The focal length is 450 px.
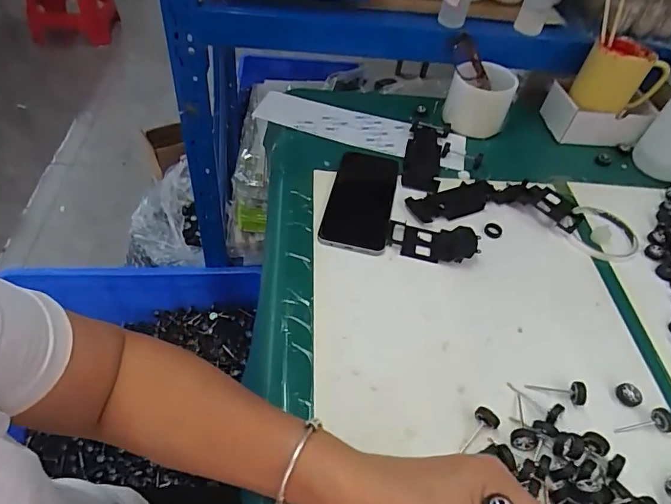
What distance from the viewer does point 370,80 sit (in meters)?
0.956

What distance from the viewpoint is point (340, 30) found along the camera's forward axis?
0.703 metres

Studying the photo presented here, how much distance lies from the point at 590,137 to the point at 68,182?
5.623 feet

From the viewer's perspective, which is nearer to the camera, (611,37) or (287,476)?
(287,476)

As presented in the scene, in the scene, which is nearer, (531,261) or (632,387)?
(632,387)

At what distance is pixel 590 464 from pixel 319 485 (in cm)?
22.0

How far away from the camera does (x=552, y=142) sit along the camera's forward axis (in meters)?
0.673

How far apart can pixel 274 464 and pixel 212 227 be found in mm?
720

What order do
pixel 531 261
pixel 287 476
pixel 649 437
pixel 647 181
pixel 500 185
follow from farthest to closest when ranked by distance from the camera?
1. pixel 647 181
2. pixel 500 185
3. pixel 531 261
4. pixel 649 437
5. pixel 287 476

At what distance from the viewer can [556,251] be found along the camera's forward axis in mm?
520

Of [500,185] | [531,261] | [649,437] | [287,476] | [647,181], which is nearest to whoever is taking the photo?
[287,476]

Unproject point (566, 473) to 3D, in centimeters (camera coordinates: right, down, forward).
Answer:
(17.6, 16.9, 35.0)

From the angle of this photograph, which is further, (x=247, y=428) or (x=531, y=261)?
(x=531, y=261)

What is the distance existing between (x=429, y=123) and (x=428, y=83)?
442 mm

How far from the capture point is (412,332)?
43.8 centimetres

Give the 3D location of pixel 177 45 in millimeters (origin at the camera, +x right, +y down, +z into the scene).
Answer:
(-234, -303, 662)

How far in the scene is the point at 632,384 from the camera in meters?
0.416

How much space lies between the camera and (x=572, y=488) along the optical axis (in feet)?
1.107

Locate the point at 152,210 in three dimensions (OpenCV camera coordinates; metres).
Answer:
(-0.496, -0.112, 1.213)

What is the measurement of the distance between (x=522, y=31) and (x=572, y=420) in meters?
0.530

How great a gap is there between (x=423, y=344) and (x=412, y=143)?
0.306 meters

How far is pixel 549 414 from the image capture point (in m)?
0.381

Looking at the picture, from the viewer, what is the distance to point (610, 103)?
0.656 meters
